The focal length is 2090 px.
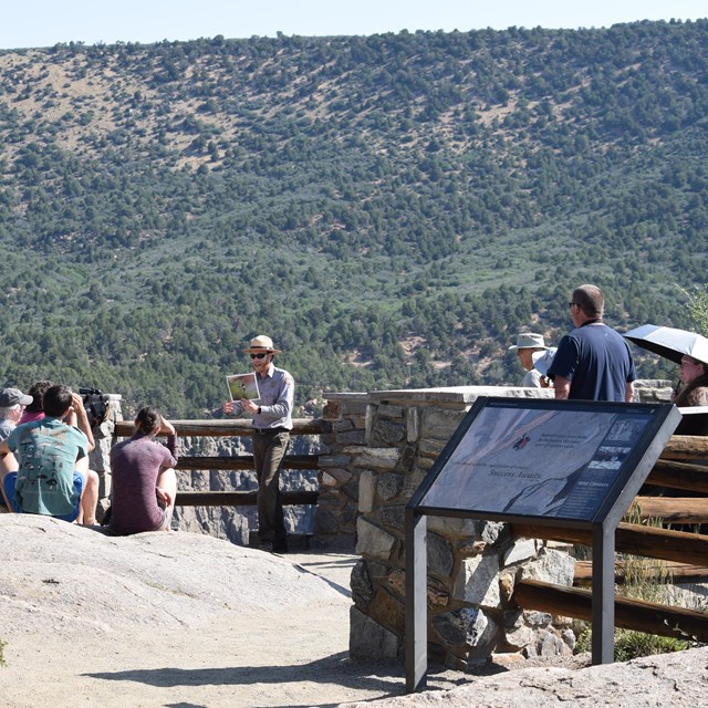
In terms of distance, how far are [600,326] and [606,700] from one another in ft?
13.2

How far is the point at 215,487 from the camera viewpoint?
50361 mm

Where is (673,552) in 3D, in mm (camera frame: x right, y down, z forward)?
(1206, 750, 7886)

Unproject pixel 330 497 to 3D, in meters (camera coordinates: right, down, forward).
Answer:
(-0.20, 1.22, 17.79)

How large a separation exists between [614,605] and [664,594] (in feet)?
5.25

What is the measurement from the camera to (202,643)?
9840mm

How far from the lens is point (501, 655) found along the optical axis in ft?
27.7

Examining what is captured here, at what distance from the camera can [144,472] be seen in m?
12.5

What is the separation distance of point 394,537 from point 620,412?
6.00 feet

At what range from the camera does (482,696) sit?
6273 millimetres

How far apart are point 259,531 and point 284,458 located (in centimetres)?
119

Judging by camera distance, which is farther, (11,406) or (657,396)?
(657,396)

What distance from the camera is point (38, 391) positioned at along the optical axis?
1407 centimetres

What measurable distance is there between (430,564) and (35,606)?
249 centimetres

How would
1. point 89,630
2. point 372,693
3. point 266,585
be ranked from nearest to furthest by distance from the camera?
point 372,693 < point 89,630 < point 266,585

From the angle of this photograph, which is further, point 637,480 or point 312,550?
point 312,550

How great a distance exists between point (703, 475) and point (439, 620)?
1215 millimetres

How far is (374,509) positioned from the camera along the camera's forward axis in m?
8.89

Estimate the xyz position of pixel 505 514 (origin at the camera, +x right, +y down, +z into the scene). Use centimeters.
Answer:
(51, 54, 700)

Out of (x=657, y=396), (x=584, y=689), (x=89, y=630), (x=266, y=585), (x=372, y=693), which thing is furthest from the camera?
(x=657, y=396)

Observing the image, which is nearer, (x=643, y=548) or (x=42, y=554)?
(x=643, y=548)

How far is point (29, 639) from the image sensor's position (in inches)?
373

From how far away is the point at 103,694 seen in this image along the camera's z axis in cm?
789
